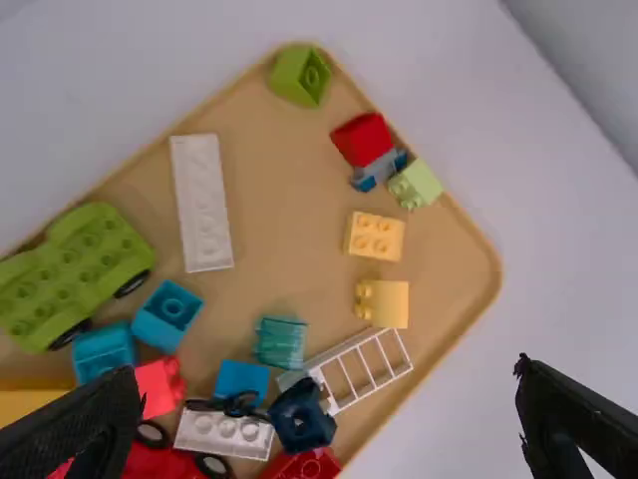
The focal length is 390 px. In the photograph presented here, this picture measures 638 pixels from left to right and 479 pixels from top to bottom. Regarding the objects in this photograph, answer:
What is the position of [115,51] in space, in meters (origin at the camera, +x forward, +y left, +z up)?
(0.284, 0.157, 0.141)

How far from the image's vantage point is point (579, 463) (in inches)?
3.13

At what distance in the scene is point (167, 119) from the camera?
287mm

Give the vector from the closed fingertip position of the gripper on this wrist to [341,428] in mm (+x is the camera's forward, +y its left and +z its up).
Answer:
(198, -10, -105)

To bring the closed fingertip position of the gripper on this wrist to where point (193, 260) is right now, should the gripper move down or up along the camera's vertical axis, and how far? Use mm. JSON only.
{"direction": "up", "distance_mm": 22}

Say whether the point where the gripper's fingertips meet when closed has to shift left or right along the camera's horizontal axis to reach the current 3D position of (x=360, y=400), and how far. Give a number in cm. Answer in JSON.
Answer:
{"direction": "right", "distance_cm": 2.5}

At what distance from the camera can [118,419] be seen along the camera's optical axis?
85mm

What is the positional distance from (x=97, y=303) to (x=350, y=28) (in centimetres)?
28.7

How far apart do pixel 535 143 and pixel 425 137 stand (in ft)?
0.368

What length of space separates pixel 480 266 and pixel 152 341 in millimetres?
260

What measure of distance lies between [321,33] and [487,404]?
33.9 centimetres

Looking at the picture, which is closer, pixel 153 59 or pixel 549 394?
pixel 549 394

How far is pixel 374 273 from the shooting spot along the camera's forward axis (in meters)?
0.309

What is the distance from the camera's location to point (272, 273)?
0.958ft

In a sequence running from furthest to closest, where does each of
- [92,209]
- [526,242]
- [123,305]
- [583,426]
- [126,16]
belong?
[526,242], [126,16], [123,305], [92,209], [583,426]

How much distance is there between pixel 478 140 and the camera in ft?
1.129

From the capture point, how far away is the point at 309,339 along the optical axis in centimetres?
29.3

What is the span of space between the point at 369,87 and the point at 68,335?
28.5cm

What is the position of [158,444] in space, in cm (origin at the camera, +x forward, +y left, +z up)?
(24.6, 10.8, -12.8)

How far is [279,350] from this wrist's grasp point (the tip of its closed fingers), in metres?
0.180

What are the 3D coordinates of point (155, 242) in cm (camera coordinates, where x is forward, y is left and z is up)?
(27.5, 12.2, 0.0)

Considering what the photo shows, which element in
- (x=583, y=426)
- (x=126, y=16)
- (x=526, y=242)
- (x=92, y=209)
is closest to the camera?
(x=583, y=426)

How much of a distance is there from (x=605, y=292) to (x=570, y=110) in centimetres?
17.6

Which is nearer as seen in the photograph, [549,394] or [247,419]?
[549,394]

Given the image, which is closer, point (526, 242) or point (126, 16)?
point (126, 16)

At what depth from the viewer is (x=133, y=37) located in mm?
288

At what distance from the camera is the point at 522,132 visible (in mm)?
356
